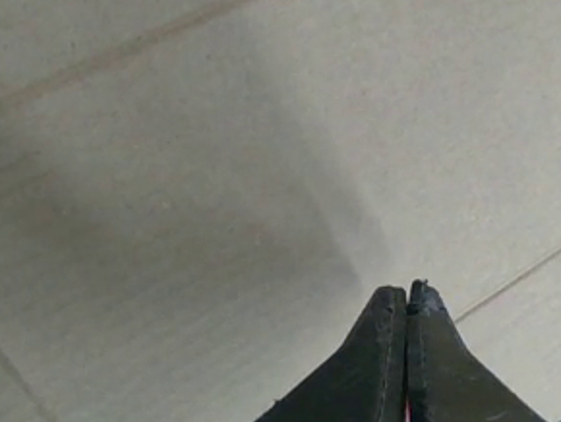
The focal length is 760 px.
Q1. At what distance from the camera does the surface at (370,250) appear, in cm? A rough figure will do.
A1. 16 cm

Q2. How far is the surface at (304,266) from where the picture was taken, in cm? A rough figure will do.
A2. 16 cm

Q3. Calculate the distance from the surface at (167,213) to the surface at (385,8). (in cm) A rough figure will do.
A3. 6 cm

